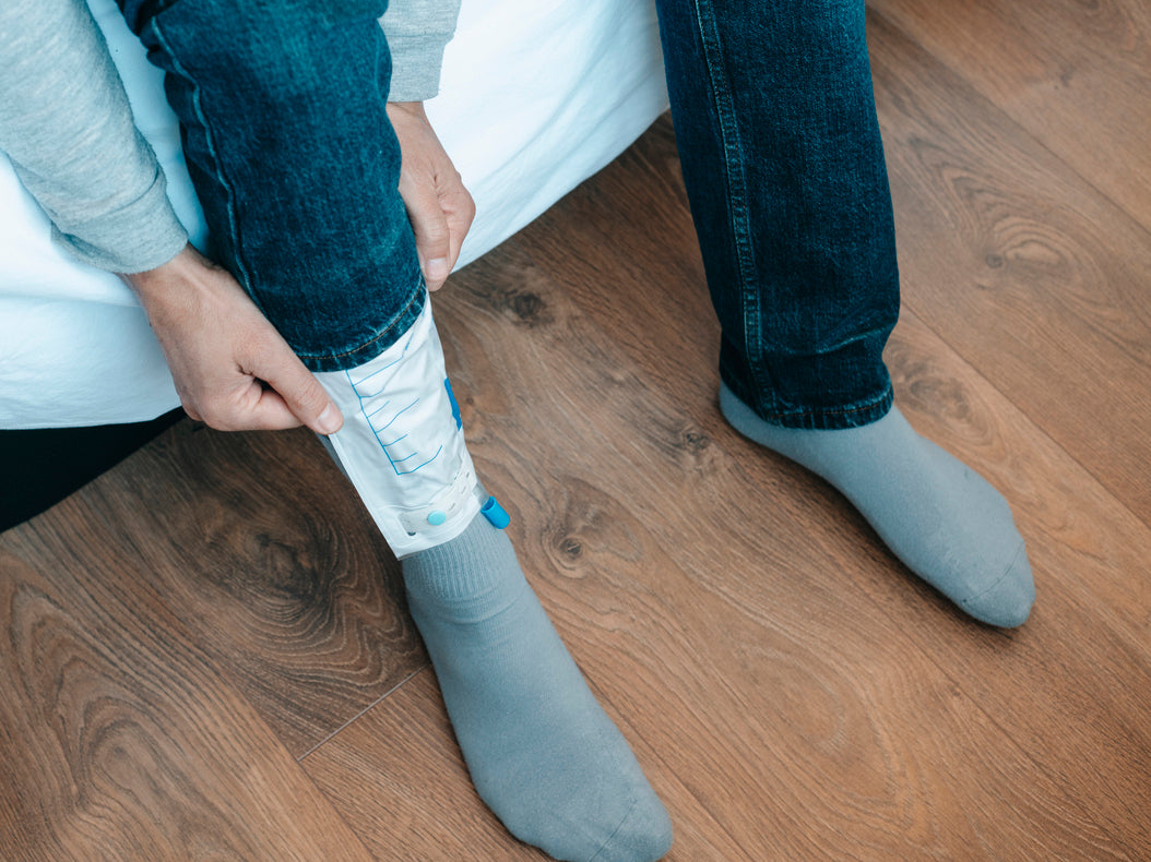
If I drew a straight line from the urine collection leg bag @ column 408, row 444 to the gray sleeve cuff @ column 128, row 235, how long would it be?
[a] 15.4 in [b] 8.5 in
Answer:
[b]
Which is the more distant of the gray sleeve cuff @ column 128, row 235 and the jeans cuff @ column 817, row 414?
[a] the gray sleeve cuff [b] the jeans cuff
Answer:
[b]
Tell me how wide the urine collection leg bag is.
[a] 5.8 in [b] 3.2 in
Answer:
[b]
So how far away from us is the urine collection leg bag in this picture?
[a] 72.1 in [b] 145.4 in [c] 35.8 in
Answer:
[c]
